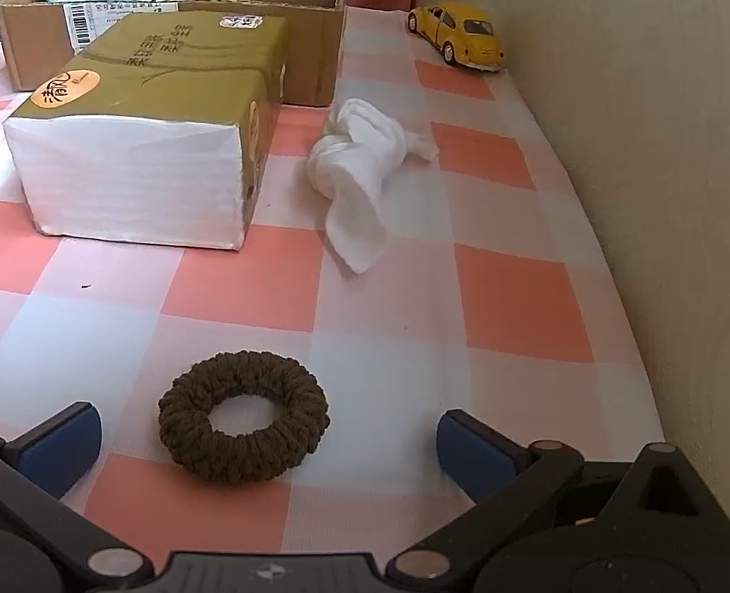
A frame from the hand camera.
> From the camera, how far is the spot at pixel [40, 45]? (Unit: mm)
About 255 mm.
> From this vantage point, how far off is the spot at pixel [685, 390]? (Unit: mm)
About 178 mm.
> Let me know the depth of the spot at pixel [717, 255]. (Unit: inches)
About 6.7 in.
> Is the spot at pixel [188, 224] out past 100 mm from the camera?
Yes.
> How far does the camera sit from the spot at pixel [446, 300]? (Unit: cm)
About 20.0 cm.
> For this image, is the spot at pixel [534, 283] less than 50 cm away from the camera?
Yes.
